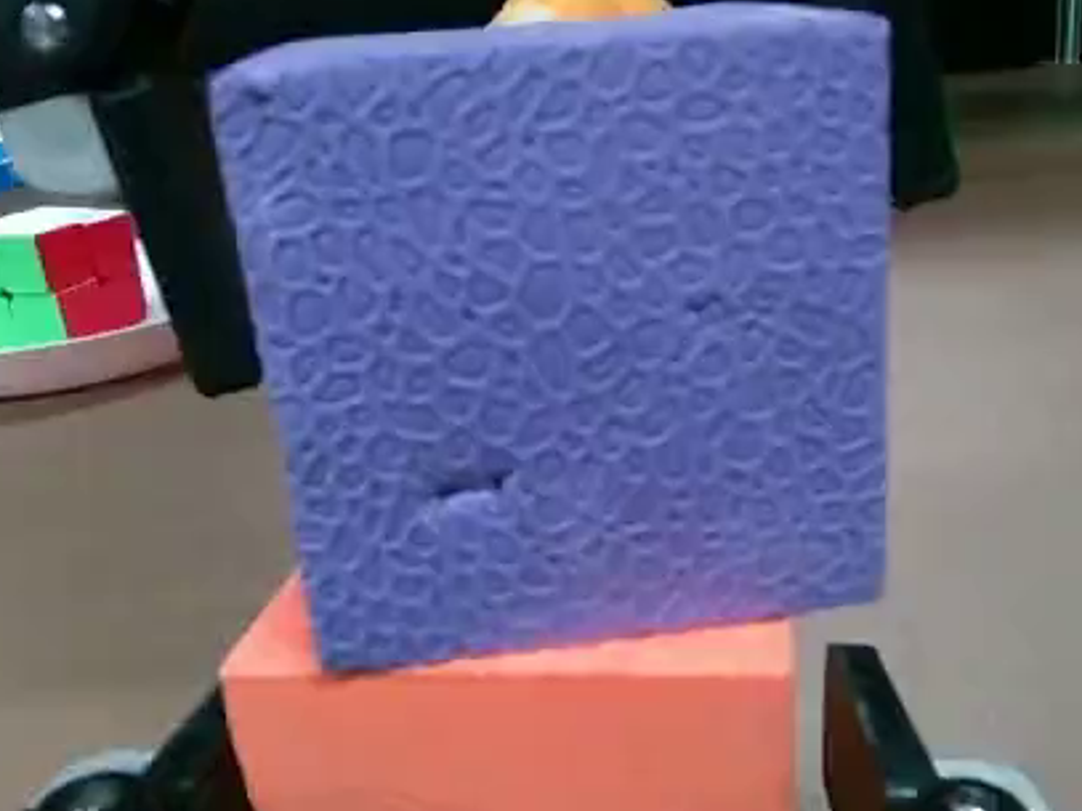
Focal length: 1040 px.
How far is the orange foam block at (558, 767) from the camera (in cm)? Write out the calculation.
Actual span ≈ 5.7 cm
Edges: (243, 767), (796, 767)
Span in the image = 796 − 243 = 553 px
Distance = focal length × actual span ÷ span in the image = 1040 × 5.7 ÷ 553 = 10.7 cm
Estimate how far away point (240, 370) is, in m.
0.162
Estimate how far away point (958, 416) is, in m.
0.308
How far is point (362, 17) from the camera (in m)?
1.206
